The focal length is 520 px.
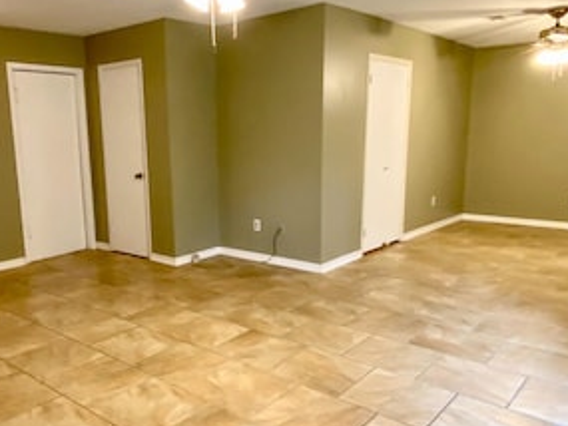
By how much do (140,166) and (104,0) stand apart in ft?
5.69

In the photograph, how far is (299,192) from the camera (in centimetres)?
498

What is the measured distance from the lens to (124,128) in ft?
17.6

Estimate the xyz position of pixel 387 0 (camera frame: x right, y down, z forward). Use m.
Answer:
(0.82, -1.77, 4.59)

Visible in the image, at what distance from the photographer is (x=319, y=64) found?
184 inches

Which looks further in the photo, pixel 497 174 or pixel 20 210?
pixel 497 174

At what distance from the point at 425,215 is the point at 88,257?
415cm

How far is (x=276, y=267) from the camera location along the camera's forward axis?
16.9 ft

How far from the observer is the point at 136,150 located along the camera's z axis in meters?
5.31

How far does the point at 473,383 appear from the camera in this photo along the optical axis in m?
2.94

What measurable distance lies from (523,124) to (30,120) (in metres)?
6.06

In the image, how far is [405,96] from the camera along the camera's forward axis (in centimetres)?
601

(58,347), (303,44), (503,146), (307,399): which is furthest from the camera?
(503,146)

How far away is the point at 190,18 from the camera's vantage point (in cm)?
500

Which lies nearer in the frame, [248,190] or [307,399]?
[307,399]

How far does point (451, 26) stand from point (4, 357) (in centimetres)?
535

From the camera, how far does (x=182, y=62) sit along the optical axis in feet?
16.6

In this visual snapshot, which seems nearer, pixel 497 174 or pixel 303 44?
pixel 303 44

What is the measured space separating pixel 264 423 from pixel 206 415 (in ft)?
0.95

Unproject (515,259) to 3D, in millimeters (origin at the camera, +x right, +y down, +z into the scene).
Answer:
(2290, 489, 5632)

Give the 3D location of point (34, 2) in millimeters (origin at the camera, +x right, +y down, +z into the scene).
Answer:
(-1993, -1660, 3987)

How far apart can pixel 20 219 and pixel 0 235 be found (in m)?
0.26

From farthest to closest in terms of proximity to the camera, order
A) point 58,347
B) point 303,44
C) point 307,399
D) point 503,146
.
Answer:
point 503,146, point 303,44, point 58,347, point 307,399
